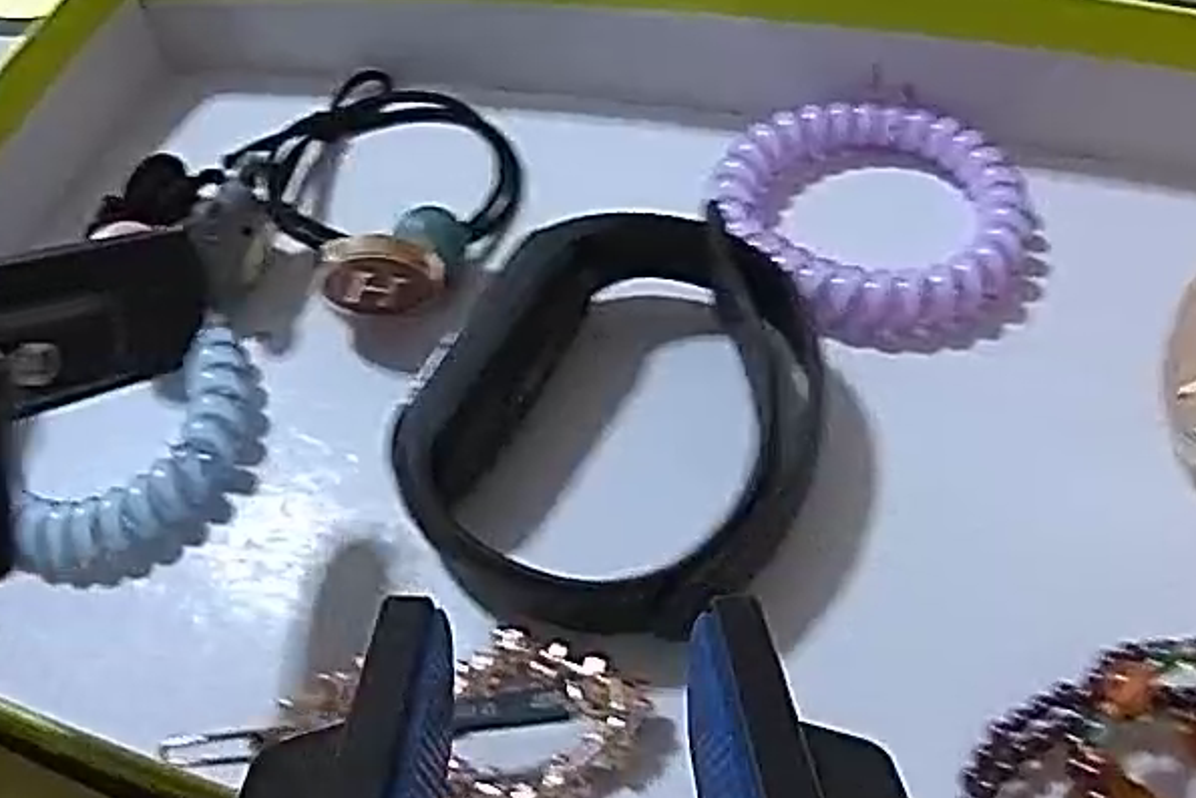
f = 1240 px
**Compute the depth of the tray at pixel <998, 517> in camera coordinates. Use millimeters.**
165 mm

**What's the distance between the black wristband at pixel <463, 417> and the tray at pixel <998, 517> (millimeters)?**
76 mm

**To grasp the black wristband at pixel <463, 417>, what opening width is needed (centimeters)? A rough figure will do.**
5 cm

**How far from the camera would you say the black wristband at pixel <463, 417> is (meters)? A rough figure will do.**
0.17 m

